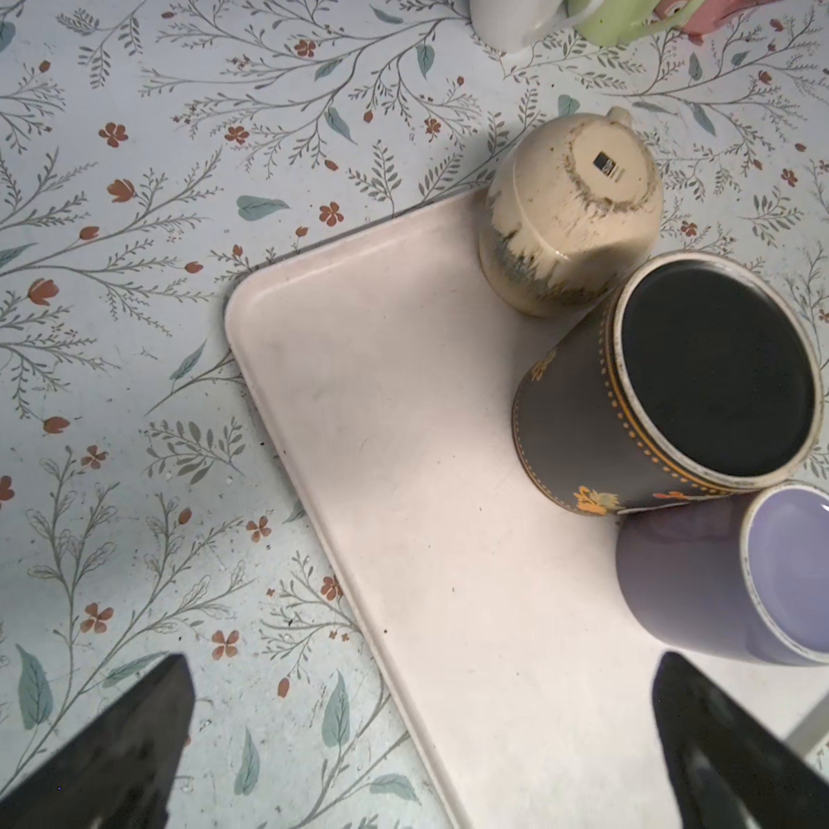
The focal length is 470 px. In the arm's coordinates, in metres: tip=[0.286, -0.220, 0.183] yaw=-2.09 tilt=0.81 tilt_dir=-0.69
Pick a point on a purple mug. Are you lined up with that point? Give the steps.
Purple mug: at (746, 574)
Spot straight below the gripper: (366, 618)
Error right in the image ≈ 0.158 m
Error up in the image ≈ 0.020 m
Image right, in the arm's axes = (cos(yaw), sin(yaw)) = (cos(-2.09), sin(-2.09)) = (-0.496, -0.868)
Image up, in the arm's axes = (-sin(yaw), cos(yaw)) = (0.868, -0.496)
Move = error right * image right + error up * image up = 0.158 * (-0.496, -0.868) + 0.020 * (0.868, -0.496) = (-0.061, -0.147) m
New position = tip + move = (0.286, -0.220) + (-0.061, -0.147) = (0.225, -0.367) m
Distance to move = sqrt((-0.061)^2 + (-0.147)^2) = 0.159 m
Lined up (within 0.02 m)? 0.159 >= 0.02, so no
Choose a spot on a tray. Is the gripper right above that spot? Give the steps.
Tray: at (382, 349)
Spot straight below the gripper: (366, 618)
Error right in the image ≈ 0.004 m
Error up in the image ≈ 0.145 m
Image right, in the arm's axes = (cos(yaw), sin(yaw)) = (cos(-2.09), sin(-2.09)) = (-0.496, -0.868)
Image up, in the arm's axes = (-sin(yaw), cos(yaw)) = (0.868, -0.496)
Move = error right * image right + error up * image up = 0.004 * (-0.496, -0.868) + 0.145 * (0.868, -0.496) = (0.124, -0.075) m
New position = tip + move = (0.286, -0.220) + (0.124, -0.075) = (0.410, -0.295) m
Distance to move = sqrt(0.124^2 + (-0.075)^2) = 0.145 m
Lined up (within 0.02 m)? 0.145 >= 0.02, so no
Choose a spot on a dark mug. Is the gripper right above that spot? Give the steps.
Dark mug: at (667, 410)
Spot straight below the gripper: (366, 618)
Error right in the image ≈ 0.112 m
Error up in the image ≈ 0.079 m
Image right, in the arm's axes = (cos(yaw), sin(yaw)) = (cos(-2.09), sin(-2.09)) = (-0.496, -0.868)
Image up, in the arm's axes = (-sin(yaw), cos(yaw)) = (0.868, -0.496)
Move = error right * image right + error up * image up = 0.112 * (-0.496, -0.868) + 0.079 * (0.868, -0.496) = (0.013, -0.136) m
New position = tip + move = (0.286, -0.220) + (0.013, -0.136) = (0.299, -0.356) m
Distance to move = sqrt(0.013^2 + (-0.136)^2) = 0.137 m
Lined up (within 0.02 m)? 0.137 >= 0.02, so no
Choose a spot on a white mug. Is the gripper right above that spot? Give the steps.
White mug: at (515, 32)
Spot straight below the gripper: (366, 618)
Error right in the image ≈ 0.099 m
Error up in the image ≈ 0.394 m
Image right, in the arm's axes = (cos(yaw), sin(yaw)) = (cos(-2.09), sin(-2.09)) = (-0.496, -0.868)
Image up, in the arm's axes = (-sin(yaw), cos(yaw)) = (0.868, -0.496)
Move = error right * image right + error up * image up = 0.099 * (-0.496, -0.868) + 0.394 * (0.868, -0.496) = (0.293, -0.281) m
New position = tip + move = (0.286, -0.220) + (0.293, -0.281) = (0.579, -0.501) m
Distance to move = sqrt(0.293^2 + (-0.281)^2) = 0.406 m
Lined up (within 0.02 m)? 0.406 >= 0.02, so no
